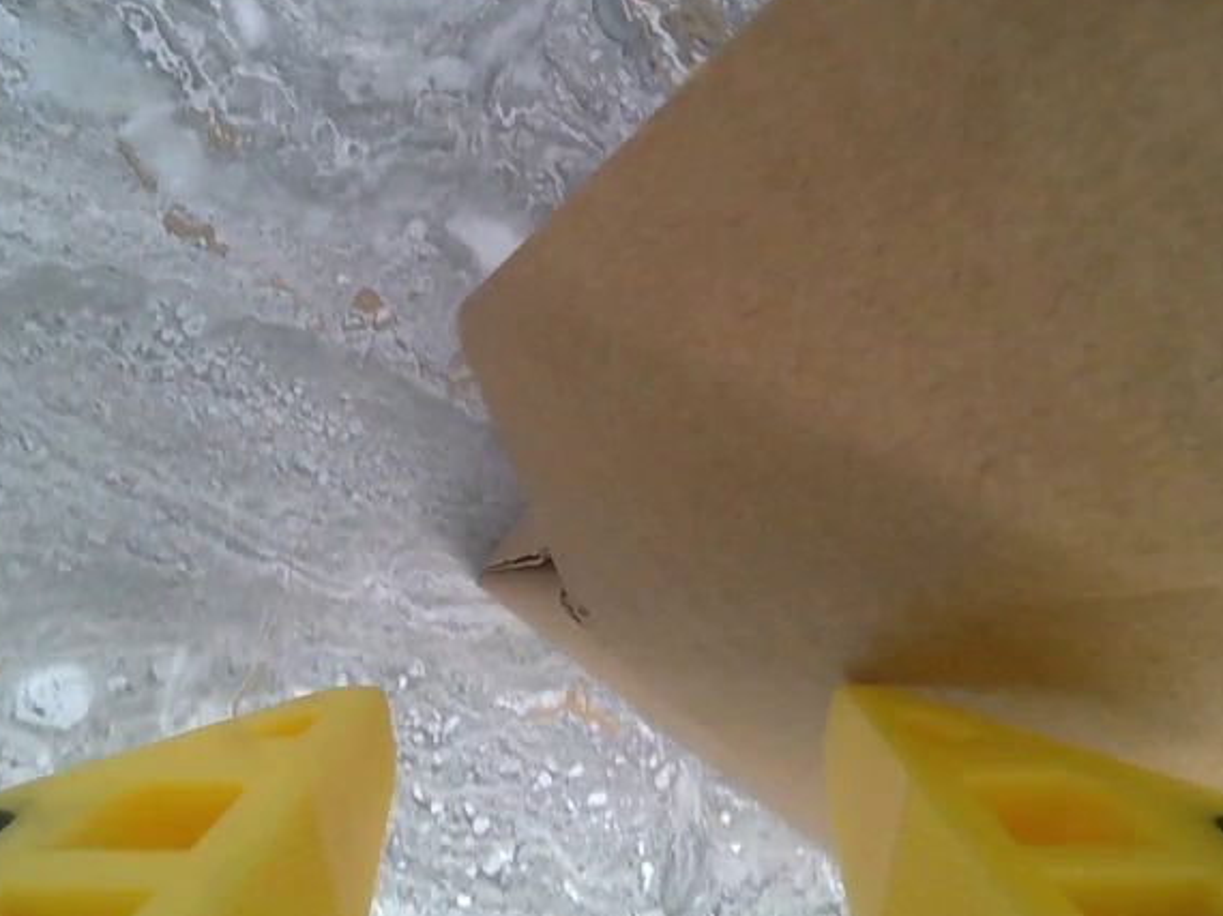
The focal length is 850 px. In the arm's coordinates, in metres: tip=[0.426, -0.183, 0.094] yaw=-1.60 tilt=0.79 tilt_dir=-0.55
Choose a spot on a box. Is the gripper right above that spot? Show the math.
Box: at (908, 288)
Where the gripper would land: (429, 681)
Gap right in the image ≈ 0.005 m
Gap up in the image ≈ 0.038 m
Image right, in the arm's axes = (cos(yaw), sin(yaw)) = (cos(-1.60), sin(-1.60)) = (-0.029, -1.000)
Image up, in the arm's axes = (-sin(yaw), cos(yaw)) = (1.000, -0.029)
Move = gap right · image right + gap up · image up = 0.005 · (-0.029, -1.000) + 0.038 · (1.000, -0.029) = (0.038, -0.006) m
New position = tip + move = (0.426, -0.183) + (0.038, -0.006) = (0.464, -0.189) m
Length of the move = √(0.038² + (-0.006)²) = 0.038 m
Lined up (within 0.02 m)? 0.038 ≥ 0.02, so no
